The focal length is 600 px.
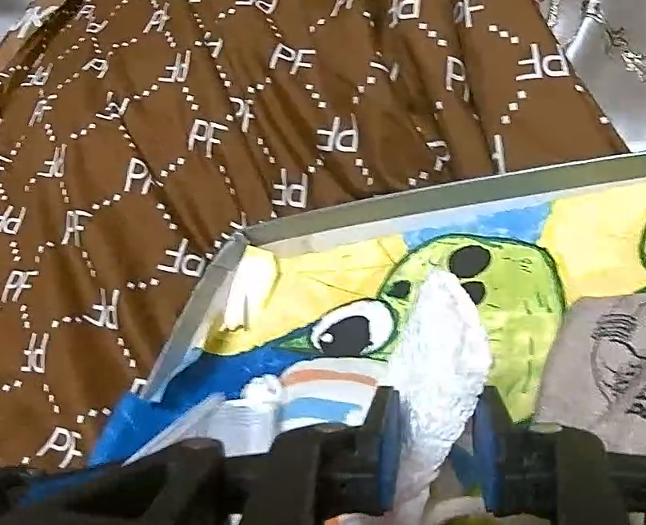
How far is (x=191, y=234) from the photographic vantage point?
41.1 centimetres

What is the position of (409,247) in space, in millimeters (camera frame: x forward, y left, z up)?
(336, -49, 9)

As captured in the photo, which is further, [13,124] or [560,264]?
[13,124]

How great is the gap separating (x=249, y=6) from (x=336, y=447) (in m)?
0.456

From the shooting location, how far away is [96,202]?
16.71 inches

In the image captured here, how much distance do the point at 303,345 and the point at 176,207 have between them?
0.161 m

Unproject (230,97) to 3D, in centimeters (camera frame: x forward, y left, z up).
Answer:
(43.7, 7.3, 12.3)

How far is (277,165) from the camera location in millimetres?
409

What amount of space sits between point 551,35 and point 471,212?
0.520 feet

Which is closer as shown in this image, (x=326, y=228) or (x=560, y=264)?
(x=560, y=264)

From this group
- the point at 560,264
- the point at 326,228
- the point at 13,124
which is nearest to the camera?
the point at 560,264

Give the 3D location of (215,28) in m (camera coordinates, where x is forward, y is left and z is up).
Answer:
(0.475, 0.097, 0.196)

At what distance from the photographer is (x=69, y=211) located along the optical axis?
1.394 feet

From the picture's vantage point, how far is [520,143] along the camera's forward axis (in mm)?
327

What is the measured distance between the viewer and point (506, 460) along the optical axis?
95mm

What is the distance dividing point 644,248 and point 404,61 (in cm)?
20.1

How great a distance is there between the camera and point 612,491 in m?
0.072

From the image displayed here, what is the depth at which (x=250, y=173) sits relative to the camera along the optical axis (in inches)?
16.43

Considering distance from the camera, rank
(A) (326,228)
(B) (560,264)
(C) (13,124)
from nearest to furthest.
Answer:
(B) (560,264) → (A) (326,228) → (C) (13,124)

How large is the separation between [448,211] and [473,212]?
0.014 m

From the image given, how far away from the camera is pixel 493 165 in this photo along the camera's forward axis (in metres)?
0.334

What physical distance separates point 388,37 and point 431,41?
0.032 metres

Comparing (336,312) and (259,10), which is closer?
(336,312)
